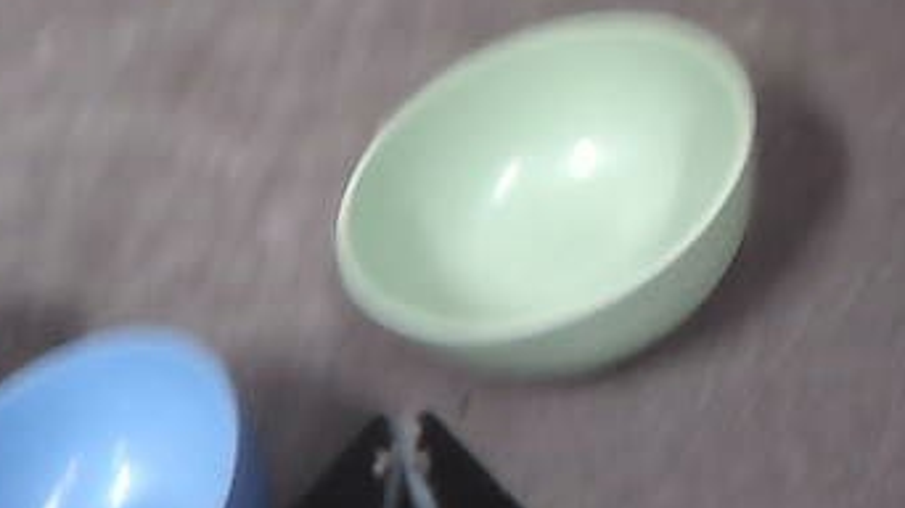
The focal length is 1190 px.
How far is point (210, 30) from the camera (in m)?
0.660
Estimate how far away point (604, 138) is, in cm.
38.7
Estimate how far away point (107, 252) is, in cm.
55.0
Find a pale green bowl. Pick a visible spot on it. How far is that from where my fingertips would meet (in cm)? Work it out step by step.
Where the fingertips would meet: at (403, 445), depth ≈ 13.4 cm
Pale green bowl: at (546, 207), depth ≈ 41.3 cm
Forward = object depth - fingertip depth = 41.3 - 13.4 = 27.9 cm
Right of the fingertips ≈ 4.9 cm
Down from the fingertips ≈ -2.9 cm
Distance = √(forward² + right² + down²) = √(27.9² + 4.9² + (-2.9)²) = 28.5 cm
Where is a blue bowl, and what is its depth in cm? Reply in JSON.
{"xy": [93, 496], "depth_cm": 42.7}
